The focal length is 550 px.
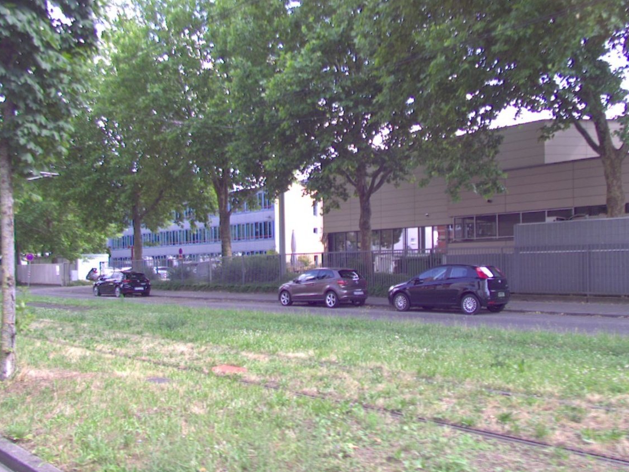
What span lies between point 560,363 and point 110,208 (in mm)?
40974

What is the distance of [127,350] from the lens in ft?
32.8

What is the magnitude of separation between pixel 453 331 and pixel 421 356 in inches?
129

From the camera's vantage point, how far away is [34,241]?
55.9 meters

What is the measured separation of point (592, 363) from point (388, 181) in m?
21.5

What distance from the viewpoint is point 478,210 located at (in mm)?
24039

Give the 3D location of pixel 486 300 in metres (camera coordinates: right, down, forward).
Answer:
(4.89, 1.78, 15.43)

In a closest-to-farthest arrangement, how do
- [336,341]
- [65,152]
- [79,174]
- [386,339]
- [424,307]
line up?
1. [65,152]
2. [336,341]
3. [386,339]
4. [424,307]
5. [79,174]

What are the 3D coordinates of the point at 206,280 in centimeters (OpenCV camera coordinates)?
(-668, 271, 3480)

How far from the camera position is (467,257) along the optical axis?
21023mm

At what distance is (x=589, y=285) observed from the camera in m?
17.8

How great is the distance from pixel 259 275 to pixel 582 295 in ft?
58.0

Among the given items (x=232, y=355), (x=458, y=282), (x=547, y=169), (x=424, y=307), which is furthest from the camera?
(x=547, y=169)

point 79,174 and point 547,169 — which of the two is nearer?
point 547,169

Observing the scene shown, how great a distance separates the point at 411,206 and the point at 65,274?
31.6 metres

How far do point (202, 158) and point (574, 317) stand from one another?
2501 cm

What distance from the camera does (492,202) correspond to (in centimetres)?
2360

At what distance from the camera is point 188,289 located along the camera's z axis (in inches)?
1342

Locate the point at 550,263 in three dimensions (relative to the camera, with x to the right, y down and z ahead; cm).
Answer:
(819, 93, 1881)

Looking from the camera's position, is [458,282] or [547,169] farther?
[547,169]

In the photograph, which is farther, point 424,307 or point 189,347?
point 424,307

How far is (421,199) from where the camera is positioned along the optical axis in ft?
104

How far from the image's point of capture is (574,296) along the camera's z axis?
1806 cm
